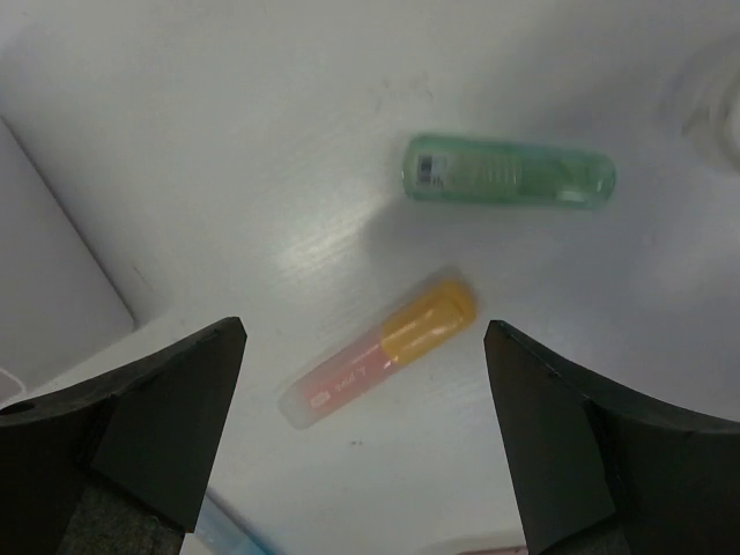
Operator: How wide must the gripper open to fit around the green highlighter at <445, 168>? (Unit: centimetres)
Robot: 2.4cm
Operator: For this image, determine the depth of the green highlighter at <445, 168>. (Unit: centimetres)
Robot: 18.9cm
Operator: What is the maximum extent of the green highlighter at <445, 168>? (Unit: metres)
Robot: 0.086m
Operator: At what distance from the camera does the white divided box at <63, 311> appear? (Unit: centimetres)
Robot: 22.4cm
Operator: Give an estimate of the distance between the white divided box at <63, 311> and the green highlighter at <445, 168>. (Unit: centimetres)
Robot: 19.9cm
